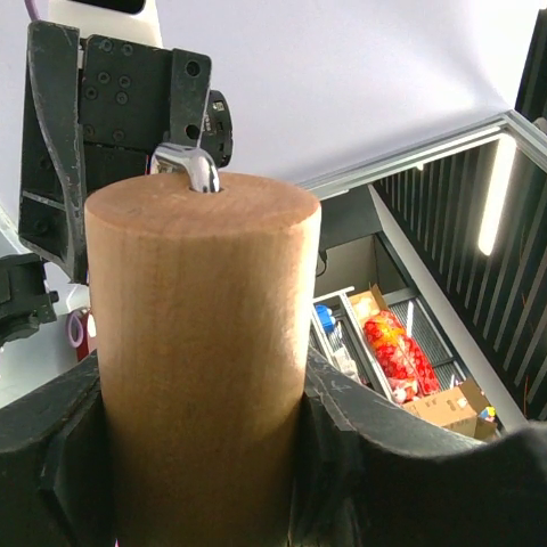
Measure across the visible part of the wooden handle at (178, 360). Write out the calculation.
Actual span ≈ 3.5 cm
Edge pixels: (99, 360), (304, 360)
Apparent span = 304 − 99 = 205 px
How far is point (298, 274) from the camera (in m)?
0.07
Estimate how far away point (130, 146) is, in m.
0.24
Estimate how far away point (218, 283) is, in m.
0.07
